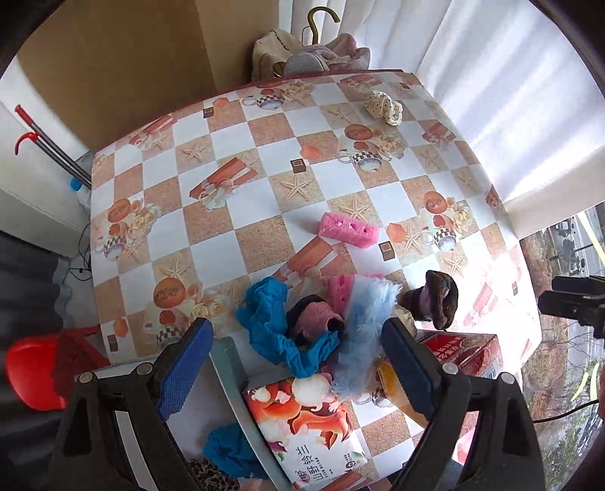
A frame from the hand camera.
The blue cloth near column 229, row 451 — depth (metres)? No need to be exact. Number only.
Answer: 0.19
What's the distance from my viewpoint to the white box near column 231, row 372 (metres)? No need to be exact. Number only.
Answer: 0.21
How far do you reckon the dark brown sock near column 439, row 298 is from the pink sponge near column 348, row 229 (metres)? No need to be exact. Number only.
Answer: 0.13
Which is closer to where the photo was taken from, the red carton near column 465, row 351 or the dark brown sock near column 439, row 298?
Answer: red carton
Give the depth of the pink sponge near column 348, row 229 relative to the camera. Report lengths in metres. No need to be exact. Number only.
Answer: 0.26
